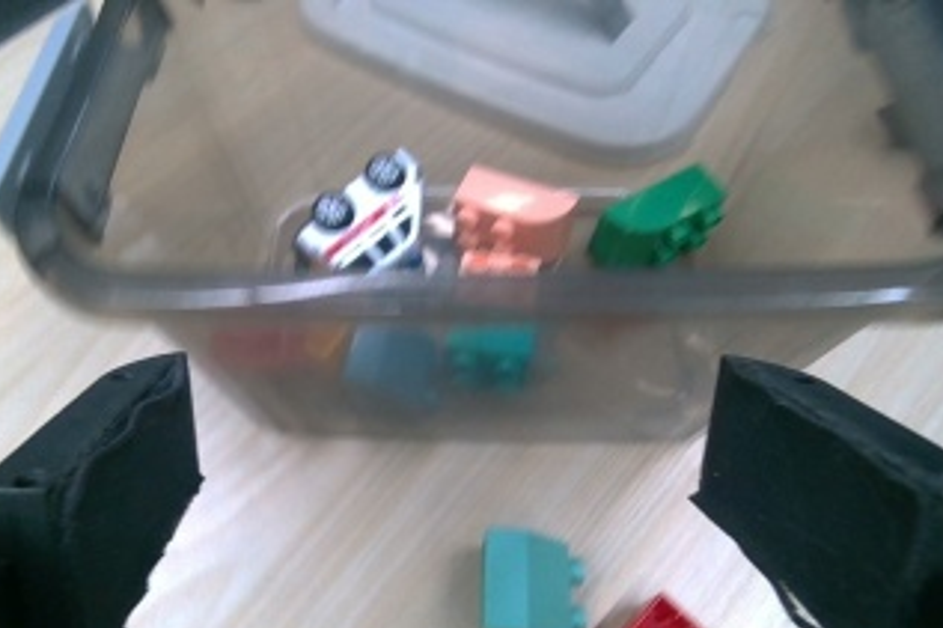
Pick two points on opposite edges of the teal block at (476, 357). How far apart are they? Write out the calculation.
Physical span ≈ 2.2 cm
Endpoints: (447, 357), (530, 357)
Span in pixels = 530 - 447 = 83 px
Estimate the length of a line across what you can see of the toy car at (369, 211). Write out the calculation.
Physical span ≈ 4.4 cm
Endpoints: (313, 211), (420, 211)
Span in pixels = 420 - 313 = 107 px
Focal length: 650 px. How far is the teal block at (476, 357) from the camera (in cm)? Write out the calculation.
Distance from the camera = focal length · physical span / span in pixels = 650 · 2.2 / 83 = 17.2 cm
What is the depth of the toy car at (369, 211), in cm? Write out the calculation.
Distance from the camera = focal length · physical span / span in pixels = 650 · 4.4 / 107 = 26.7 cm
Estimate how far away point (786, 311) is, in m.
0.131
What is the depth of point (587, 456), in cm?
25.1
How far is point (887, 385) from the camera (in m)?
0.253
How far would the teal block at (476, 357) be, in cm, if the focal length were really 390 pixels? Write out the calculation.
Distance from the camera = focal length · physical span / span in pixels = 390 · 2.2 / 83 = 10.3 cm
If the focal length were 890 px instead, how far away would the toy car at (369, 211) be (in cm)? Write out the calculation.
Distance from the camera = focal length · physical span / span in pixels = 890 · 4.4 / 107 = 36.6 cm
